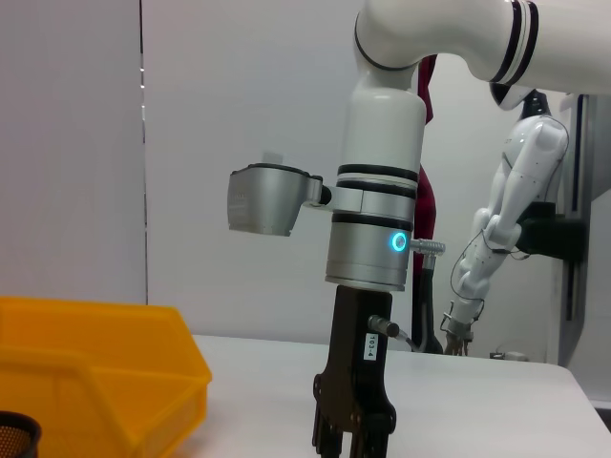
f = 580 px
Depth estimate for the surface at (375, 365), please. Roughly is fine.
42 cm or so.
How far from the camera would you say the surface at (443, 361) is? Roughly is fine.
Roughly 76 cm from the viewpoint.
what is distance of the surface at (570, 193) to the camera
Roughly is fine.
Somewhere near 192 cm.
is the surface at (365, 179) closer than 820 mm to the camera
yes
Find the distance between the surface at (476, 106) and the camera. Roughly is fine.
That's 226 cm.
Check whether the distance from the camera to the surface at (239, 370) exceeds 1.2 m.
no
